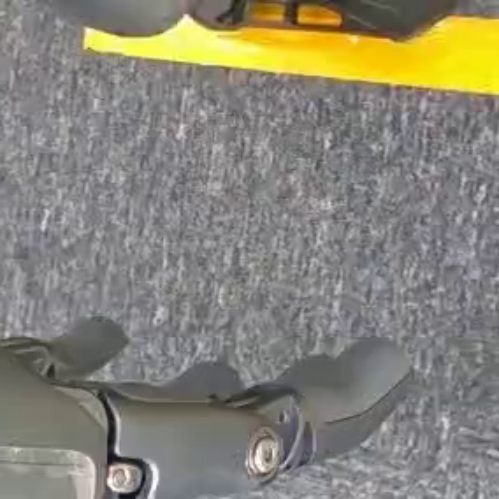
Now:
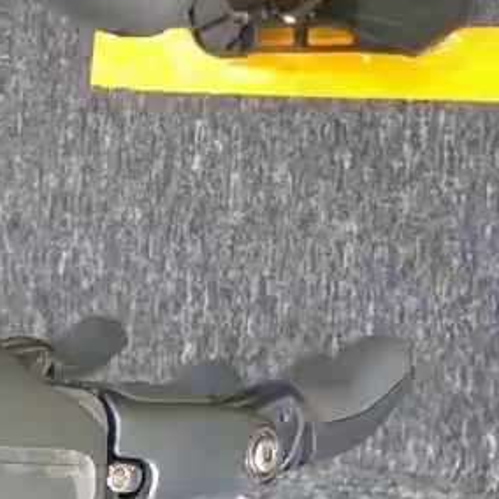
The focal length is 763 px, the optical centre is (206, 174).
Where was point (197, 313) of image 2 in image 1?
[171, 279]
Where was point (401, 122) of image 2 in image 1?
[383, 106]
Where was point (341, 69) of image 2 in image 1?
[329, 49]
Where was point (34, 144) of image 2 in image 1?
[24, 102]
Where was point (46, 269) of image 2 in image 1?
[29, 226]
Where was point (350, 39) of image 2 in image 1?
[339, 20]
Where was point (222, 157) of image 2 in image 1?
[206, 127]
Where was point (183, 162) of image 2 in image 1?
[168, 130]
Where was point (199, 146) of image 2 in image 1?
[185, 115]
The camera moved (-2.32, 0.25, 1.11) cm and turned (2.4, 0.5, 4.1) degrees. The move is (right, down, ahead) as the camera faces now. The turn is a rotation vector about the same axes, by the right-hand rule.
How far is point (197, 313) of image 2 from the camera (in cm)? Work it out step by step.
In image 1: (171, 279)
Lens distortion: small
Corrected for the turn = (171, 279) rotated by (-2.4, -0.5, -4.1) degrees = (173, 314)
Shift in x = 173 − 197 = -24 px
Pixels from centre = 173 − 206 = -33 px
Depth = (focal length × move right − pixels from centre × move ahead) / shift = (763 × (-2.32) − (-33) × 1.11) / (-24) = (-1770.16 − (-36.63)) / (-24) = -1733.53 / (-24) = 72.2 cm
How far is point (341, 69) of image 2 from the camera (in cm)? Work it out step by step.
In image 1: (329, 49)
Lens distortion: small
Corrected for the turn = (329, 49) rotated by (-2.4, -0.5, -4.1) degrees = (313, 74)
Shift in x = 313 − 341 = -28 px
Pixels from centre = 313 − 206 = 107 px
Depth = (focal length × move right − pixels from centre × move ahead) / shift = (763 × (-2.32) − 107 × 1.11) / (-28) = (-1770.16 − 118.77) / (-28) = -1888.93 / (-28) = 67.5 cm
